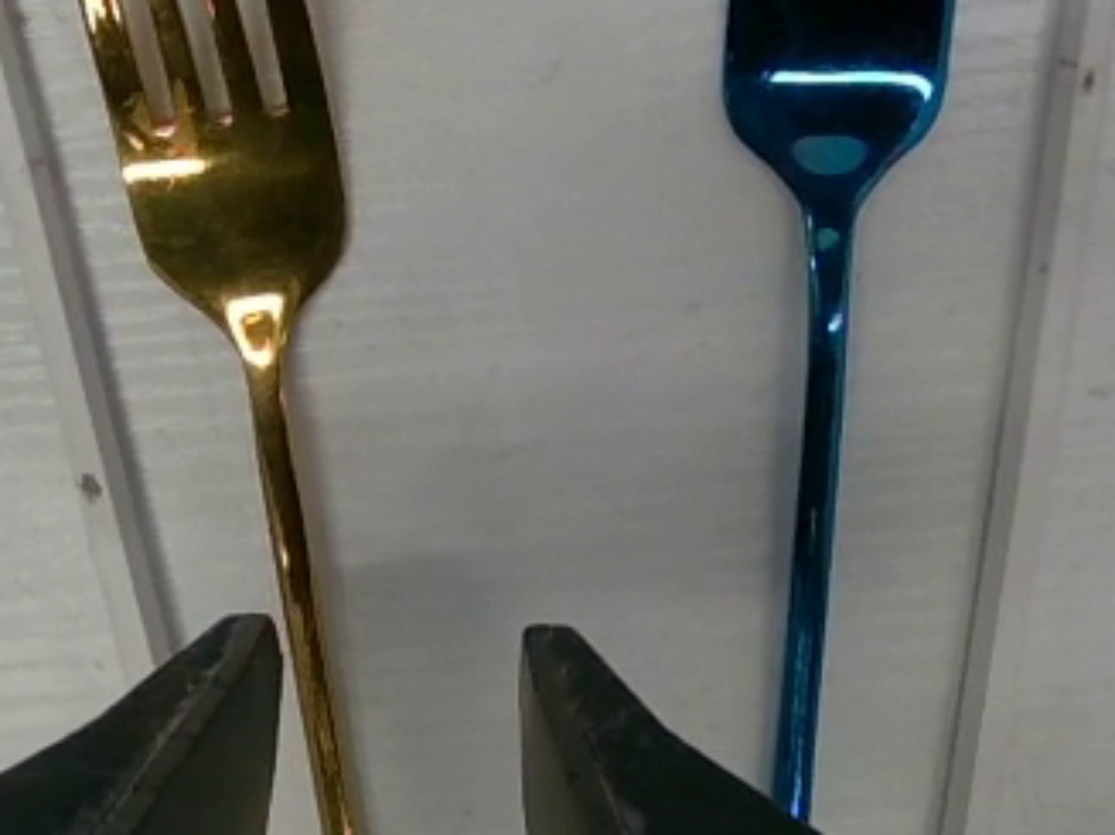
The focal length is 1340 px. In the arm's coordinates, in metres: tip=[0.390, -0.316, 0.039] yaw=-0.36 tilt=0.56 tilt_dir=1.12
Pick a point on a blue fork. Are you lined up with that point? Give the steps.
Blue fork: pixel (837, 49)
Spot straight below the gripper: (396, 595)
Gap right in the picture ≈ 0.047 m
Gap up in the picture ≈ 0.063 m
Picture right, in the arm's axes = (cos(yaw), sin(yaw)) = (cos(-0.36), sin(-0.36)) = (0.936, -0.352)
Picture up, in the arm's axes = (-sin(yaw), cos(yaw)) = (0.352, 0.936)
Move = gap right × picture right + gap up × picture up = 0.047 × (0.936, -0.352) + 0.063 × (0.352, 0.936) = (0.066, 0.042) m
New position = tip + move = (0.390, -0.316) + (0.066, 0.042) = (0.456, -0.274) m
Length of the move = √(0.066² + 0.042²) = 0.078 m
Lined up (within 0.02 m)? 0.078 ≥ 0.02, so no
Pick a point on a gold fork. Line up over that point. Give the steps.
Gold fork: pixel (230, 175)
Spot straight below the gripper: (396, 595)
Gap right in the picture ≈ -0.017 m
Gap up in the picture ≈ 0.050 m
Picture right, in the arm's axes = (cos(yaw), sin(yaw)) = (cos(-0.36), sin(-0.36)) = (0.936, -0.352)
Picture up, in the arm's axes = (-sin(yaw), cos(yaw)) = (0.352, 0.936)
Move = gap right × picture right + gap up × picture up = -0.017 × (0.936, -0.352) + 0.050 × (0.352, 0.936) = (0.002, 0.053) m
New position = tip + move = (0.390, -0.316) + (0.002, 0.053) = (0.392, -0.263) m
Length of the move = √(0.002² + 0.053²) = 0.053 m
Lined up already (within 0.02 m)? 0.053 ≥ 0.02, so no
